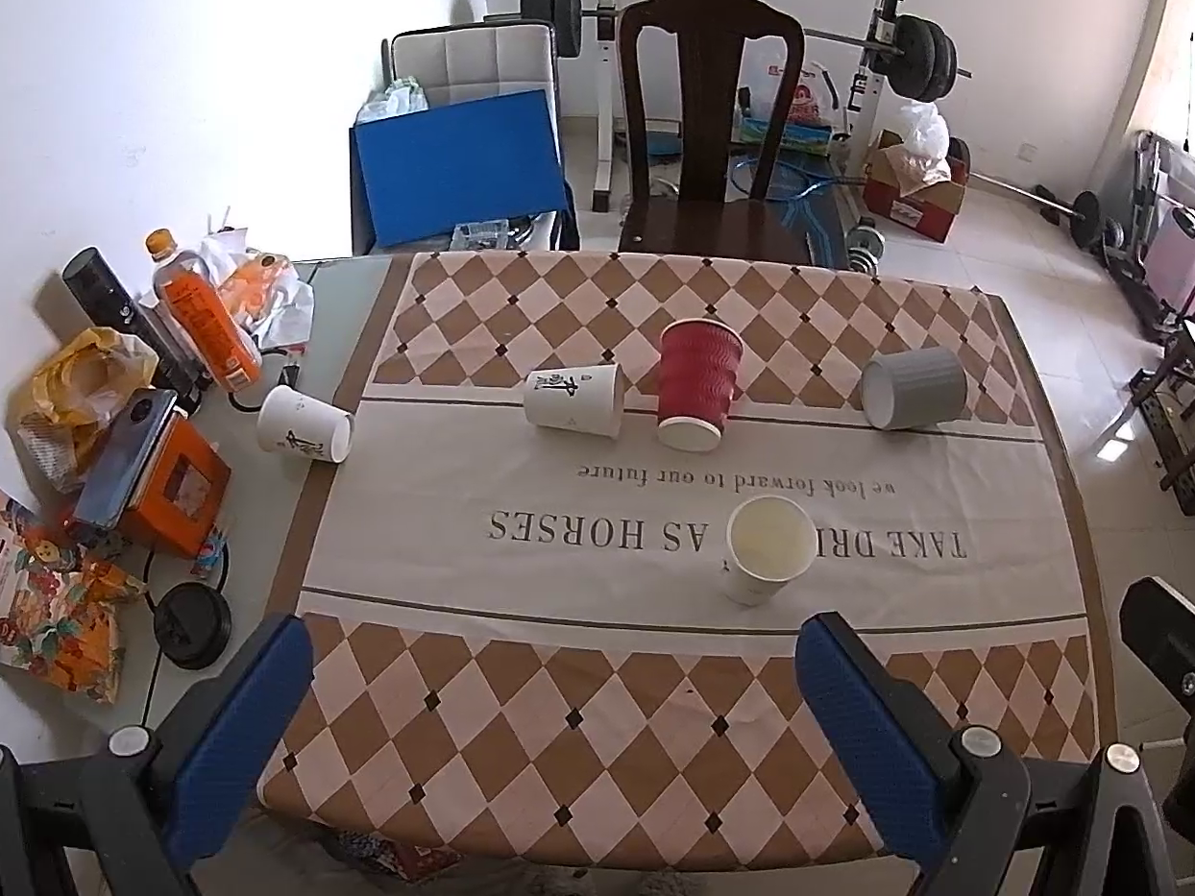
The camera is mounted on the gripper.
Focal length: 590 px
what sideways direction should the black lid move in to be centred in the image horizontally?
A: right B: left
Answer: A
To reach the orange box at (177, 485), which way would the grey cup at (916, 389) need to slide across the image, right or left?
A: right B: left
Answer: B
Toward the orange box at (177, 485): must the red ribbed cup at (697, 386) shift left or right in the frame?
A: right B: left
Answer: B
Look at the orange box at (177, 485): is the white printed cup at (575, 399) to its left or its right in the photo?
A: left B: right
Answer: B
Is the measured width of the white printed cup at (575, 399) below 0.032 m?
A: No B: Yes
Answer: A
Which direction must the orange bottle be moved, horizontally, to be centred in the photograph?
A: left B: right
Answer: B
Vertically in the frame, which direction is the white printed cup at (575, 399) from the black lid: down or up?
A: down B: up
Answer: B
